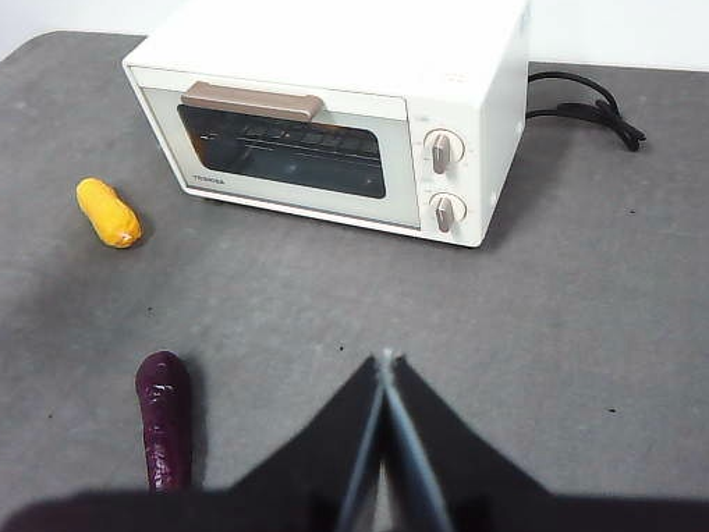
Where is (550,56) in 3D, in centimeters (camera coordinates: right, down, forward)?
(27.8, -29.7, 87.0)

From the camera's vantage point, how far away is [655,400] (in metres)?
0.53

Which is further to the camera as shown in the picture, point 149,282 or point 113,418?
point 149,282

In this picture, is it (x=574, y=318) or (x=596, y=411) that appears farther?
(x=574, y=318)

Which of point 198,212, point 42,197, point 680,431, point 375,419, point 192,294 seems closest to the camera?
point 375,419

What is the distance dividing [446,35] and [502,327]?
10.97 inches

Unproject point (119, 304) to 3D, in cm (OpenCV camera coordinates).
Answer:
(-24.8, 4.0, 68.2)

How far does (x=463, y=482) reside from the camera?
0.08m

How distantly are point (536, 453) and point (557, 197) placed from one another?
1.005 feet

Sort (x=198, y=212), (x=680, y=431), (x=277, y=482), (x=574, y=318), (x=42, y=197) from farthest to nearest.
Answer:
(x=42, y=197), (x=198, y=212), (x=574, y=318), (x=680, y=431), (x=277, y=482)

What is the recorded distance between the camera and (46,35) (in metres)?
1.12

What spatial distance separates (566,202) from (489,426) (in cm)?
28.7

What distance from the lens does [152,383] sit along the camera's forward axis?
1.844 feet

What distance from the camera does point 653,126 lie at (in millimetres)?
753

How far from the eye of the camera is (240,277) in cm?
68.5

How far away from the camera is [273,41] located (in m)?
0.60

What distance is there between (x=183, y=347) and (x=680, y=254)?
506mm

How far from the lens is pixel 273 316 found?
64.3cm

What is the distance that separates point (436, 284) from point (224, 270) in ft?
0.76

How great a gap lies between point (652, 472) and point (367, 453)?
0.47m

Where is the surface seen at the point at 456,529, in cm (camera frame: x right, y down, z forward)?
(1.1, 2.9, 7.0)

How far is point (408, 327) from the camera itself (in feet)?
2.01

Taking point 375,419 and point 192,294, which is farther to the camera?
point 192,294
